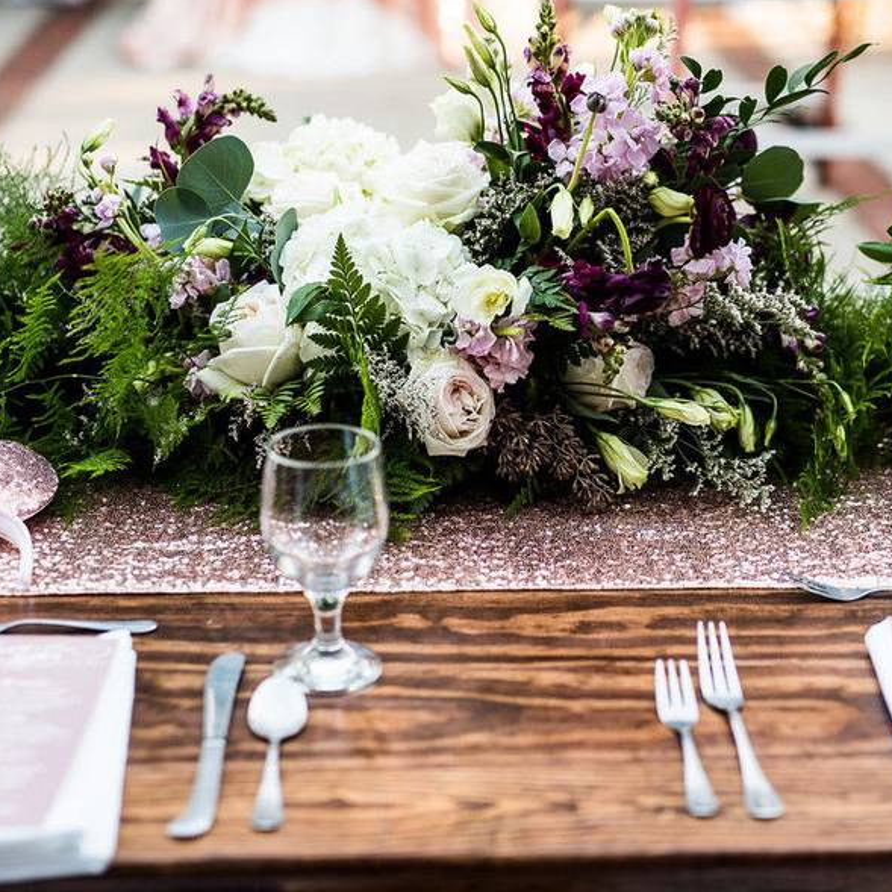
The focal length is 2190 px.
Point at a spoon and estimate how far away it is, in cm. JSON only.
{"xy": [274, 729], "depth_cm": 125.9}
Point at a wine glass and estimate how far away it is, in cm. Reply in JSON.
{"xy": [324, 539], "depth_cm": 126.0}
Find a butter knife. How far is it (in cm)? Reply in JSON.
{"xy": [211, 747], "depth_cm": 124.5}
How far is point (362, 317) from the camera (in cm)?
148.8
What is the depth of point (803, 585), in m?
1.434
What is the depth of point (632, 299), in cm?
149.4
